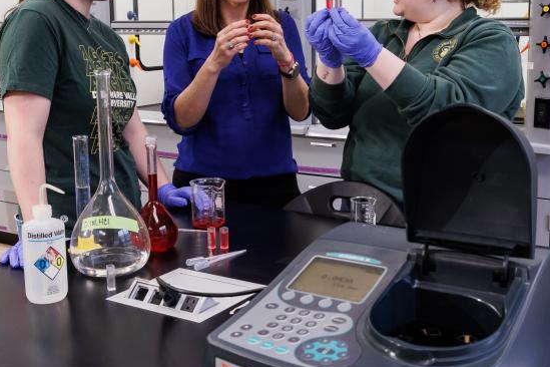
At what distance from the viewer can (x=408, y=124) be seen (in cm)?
174

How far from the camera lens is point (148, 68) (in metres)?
3.80

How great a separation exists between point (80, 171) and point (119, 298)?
277mm

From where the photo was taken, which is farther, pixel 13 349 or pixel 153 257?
pixel 153 257

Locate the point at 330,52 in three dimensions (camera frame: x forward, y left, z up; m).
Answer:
(1.74, -0.14, 0.32)

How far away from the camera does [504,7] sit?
352 centimetres

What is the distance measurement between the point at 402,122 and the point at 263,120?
1.50ft

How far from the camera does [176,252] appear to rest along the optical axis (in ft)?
4.60

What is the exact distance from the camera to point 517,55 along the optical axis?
1725 millimetres

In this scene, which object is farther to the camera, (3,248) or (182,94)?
(3,248)

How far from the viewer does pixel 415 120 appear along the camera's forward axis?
167 centimetres

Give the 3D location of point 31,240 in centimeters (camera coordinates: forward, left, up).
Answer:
(114, 39, -9)

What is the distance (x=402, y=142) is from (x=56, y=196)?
0.86 metres

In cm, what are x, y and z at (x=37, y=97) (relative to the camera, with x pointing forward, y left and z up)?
(159, 53, 19)

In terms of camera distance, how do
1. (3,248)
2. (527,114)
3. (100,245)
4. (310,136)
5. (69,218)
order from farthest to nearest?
(3,248) > (310,136) > (527,114) > (69,218) > (100,245)

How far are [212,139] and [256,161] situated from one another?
0.14 meters

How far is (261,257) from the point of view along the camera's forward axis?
1.36 meters

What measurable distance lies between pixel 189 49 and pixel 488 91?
876 millimetres

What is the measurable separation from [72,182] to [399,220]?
79cm

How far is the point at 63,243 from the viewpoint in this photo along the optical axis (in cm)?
115

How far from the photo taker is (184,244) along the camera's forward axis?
1.45m

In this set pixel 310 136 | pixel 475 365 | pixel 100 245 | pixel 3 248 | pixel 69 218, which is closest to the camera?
pixel 475 365

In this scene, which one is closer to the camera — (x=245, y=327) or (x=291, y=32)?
(x=245, y=327)
